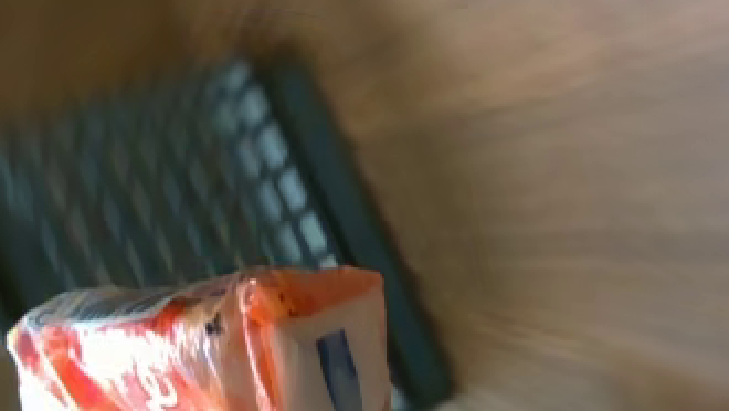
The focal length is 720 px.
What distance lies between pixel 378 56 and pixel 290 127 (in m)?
0.121

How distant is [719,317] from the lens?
293 mm

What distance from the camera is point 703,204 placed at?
277mm

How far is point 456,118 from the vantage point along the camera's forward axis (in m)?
0.406

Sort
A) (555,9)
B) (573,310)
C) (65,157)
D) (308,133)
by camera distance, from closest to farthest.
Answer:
(555,9), (573,310), (65,157), (308,133)

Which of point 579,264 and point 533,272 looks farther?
point 533,272

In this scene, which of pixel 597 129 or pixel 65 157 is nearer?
pixel 597 129

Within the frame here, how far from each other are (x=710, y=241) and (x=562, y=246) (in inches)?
3.59

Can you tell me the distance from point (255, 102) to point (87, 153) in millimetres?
130

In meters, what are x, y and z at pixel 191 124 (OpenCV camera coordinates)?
(-0.130, -0.060, 0.533)

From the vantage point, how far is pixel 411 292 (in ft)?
1.855

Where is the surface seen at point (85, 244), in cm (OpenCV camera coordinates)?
(-19.1, 2.6, 47.8)

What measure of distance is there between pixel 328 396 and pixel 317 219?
1.538 feet

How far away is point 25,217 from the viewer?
0.454 meters

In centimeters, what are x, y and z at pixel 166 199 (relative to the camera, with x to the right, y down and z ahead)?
(-14.3, -0.4, 51.2)

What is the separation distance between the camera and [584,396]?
16.01 inches

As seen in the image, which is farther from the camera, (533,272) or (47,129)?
(47,129)

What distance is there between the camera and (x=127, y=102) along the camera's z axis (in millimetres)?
524

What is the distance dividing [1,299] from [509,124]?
317mm

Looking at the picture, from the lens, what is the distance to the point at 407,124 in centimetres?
45.7

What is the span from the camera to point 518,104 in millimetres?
352

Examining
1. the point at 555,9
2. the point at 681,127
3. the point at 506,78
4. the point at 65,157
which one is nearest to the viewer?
the point at 681,127

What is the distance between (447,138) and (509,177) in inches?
2.12
